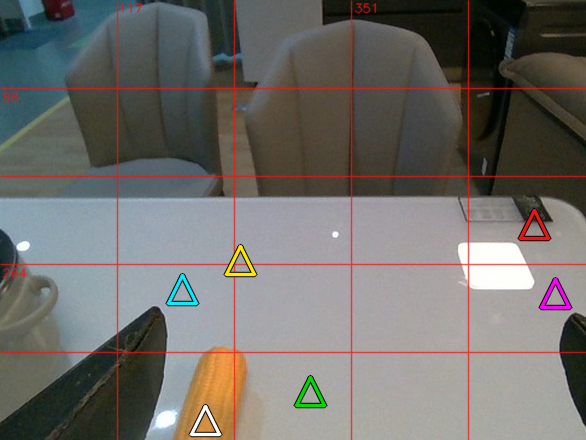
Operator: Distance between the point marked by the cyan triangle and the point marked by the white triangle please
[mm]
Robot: 262 millimetres
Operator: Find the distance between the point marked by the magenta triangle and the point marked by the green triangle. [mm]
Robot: 358 millimetres
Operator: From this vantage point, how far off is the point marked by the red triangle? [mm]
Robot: 742 millimetres
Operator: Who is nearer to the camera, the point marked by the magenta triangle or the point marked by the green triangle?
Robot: the point marked by the green triangle
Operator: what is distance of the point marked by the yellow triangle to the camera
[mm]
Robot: 704 millimetres
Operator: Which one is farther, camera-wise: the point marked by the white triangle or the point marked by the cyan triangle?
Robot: the point marked by the cyan triangle
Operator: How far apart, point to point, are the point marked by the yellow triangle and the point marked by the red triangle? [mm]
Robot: 466 millimetres
